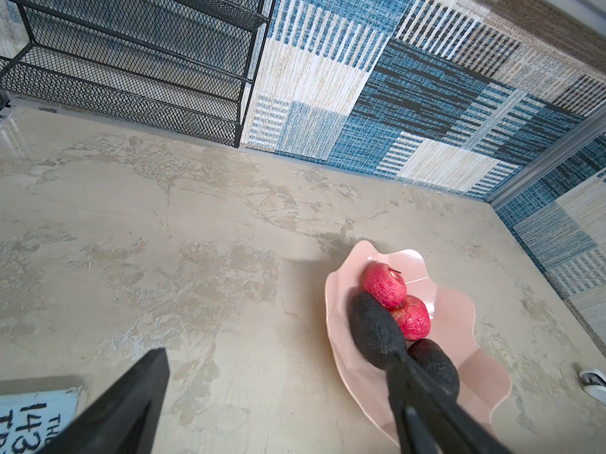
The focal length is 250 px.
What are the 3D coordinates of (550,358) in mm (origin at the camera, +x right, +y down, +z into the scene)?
(437, 218, 517)

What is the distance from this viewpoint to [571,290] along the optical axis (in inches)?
27.12

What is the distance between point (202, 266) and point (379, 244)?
0.332 metres

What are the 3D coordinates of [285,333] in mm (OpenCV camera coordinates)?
(-26, 129, 336)

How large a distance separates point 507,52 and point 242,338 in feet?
2.168

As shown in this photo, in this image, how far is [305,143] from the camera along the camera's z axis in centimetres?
57.9

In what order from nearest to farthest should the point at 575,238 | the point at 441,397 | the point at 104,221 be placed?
the point at 441,397 < the point at 104,221 < the point at 575,238

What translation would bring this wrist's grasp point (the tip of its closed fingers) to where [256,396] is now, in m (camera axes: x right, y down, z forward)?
(-0.041, 0.127, 0.188)

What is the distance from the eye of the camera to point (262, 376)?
0.973ft

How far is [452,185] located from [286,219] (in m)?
0.563

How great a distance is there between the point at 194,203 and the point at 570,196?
0.882m

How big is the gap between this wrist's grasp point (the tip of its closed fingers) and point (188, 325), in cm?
24.2

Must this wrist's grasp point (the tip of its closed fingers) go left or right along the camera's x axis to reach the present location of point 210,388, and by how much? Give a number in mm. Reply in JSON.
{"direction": "left", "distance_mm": 89}

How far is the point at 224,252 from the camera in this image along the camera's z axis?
0.365 meters

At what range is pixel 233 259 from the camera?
0.365 meters

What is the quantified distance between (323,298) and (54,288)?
0.334 m

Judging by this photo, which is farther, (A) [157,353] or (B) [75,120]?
(B) [75,120]

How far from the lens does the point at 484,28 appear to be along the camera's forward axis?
1.552 feet

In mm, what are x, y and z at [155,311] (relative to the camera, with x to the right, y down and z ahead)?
(-176, 93, 286)

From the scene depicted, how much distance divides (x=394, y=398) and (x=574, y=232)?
0.857 metres

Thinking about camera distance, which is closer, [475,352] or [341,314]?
[341,314]

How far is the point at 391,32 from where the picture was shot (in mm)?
448

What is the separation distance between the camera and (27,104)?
371 mm

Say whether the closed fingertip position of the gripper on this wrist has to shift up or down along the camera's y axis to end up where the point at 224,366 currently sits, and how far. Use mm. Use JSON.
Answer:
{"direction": "down", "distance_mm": 100}

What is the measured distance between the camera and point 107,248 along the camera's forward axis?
301 millimetres

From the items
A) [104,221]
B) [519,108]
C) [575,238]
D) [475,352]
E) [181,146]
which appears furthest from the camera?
[575,238]
